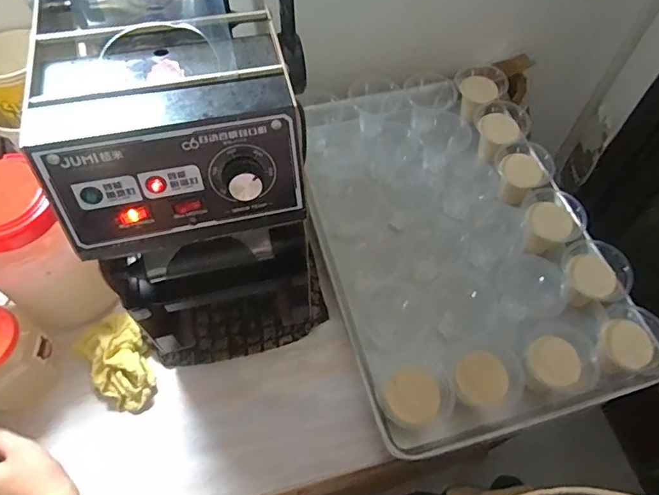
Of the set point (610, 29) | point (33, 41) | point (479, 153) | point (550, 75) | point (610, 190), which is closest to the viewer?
point (33, 41)

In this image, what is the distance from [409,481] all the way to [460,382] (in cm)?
77.0

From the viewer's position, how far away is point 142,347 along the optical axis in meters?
0.671

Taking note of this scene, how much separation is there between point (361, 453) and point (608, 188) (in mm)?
1387

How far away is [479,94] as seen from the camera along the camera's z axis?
2.889 feet

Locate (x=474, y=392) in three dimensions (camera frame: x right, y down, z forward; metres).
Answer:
(0.177, 0.177, 0.603)

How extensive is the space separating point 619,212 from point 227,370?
58.90 inches

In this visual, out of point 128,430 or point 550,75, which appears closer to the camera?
point 128,430

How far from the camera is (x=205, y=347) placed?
0.696m

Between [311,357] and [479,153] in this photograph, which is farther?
[479,153]

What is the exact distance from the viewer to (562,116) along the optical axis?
1.305m

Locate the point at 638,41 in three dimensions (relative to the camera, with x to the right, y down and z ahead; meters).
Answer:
(0.696, -0.464, 1.073)

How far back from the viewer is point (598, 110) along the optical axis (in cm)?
121.4

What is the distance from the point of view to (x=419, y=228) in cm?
74.1

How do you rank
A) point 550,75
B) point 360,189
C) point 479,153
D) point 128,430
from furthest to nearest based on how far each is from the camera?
point 550,75 → point 479,153 → point 360,189 → point 128,430

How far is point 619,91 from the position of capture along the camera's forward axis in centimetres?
115.5

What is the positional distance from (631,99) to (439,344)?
0.867 metres

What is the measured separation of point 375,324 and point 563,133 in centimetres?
94.0

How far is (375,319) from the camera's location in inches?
28.22

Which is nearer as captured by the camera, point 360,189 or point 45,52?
point 45,52

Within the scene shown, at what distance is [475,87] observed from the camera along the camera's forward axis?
87.5cm

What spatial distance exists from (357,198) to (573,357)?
0.369 m

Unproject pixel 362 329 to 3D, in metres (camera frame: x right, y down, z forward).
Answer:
(0.047, 0.117, 0.706)
